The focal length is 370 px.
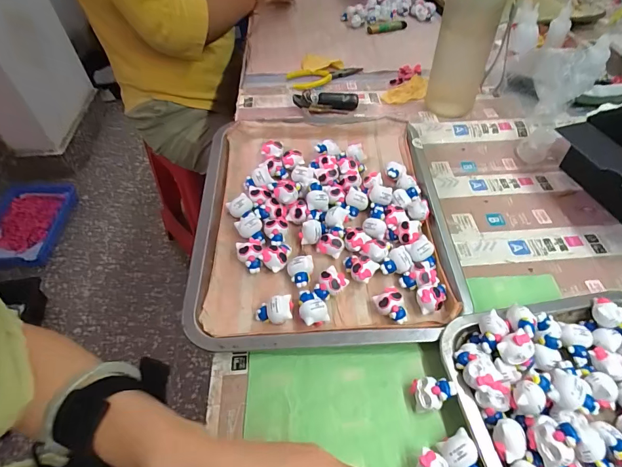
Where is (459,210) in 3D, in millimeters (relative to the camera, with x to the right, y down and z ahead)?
(177, -27, 440)

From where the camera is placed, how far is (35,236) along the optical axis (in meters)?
1.490

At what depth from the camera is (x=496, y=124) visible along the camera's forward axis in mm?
517

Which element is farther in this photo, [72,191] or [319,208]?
[72,191]

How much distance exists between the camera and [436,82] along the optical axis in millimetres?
517

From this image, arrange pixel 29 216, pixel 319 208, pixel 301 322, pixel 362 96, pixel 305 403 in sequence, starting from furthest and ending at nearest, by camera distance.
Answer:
pixel 29 216 → pixel 362 96 → pixel 319 208 → pixel 301 322 → pixel 305 403

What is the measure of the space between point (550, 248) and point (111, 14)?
846 mm

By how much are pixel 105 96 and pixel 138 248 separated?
1351 mm

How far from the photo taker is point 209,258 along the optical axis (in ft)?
1.249

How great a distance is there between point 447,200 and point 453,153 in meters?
0.092

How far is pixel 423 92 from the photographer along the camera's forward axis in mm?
582

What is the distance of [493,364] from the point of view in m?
0.285

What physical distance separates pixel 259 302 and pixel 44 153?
1.800 m

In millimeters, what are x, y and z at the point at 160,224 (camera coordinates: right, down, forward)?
(-596, -35, 1502)

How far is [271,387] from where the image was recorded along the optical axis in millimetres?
308

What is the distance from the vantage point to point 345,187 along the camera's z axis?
0.434 meters

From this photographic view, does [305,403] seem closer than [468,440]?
No

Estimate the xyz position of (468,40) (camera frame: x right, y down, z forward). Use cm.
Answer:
(20.0, -24.4, 47.0)

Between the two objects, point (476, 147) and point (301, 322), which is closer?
point (301, 322)

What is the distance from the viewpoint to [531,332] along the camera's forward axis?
291 millimetres

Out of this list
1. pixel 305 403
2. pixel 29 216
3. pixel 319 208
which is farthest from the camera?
pixel 29 216

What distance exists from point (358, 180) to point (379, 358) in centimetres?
20.4

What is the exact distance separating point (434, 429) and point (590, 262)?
25.5 cm
